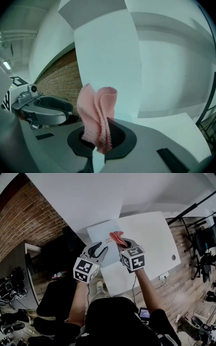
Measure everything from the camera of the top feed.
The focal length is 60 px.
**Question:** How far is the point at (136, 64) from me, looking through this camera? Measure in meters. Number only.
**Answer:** 0.258

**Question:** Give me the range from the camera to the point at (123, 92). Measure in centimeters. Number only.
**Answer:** 32.5

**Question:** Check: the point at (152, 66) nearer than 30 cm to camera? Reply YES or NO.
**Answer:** NO

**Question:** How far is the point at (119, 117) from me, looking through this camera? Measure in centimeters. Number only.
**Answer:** 35.8

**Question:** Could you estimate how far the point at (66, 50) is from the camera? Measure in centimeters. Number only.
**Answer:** 47.3

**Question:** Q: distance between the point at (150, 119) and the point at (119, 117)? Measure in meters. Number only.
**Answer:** 0.225

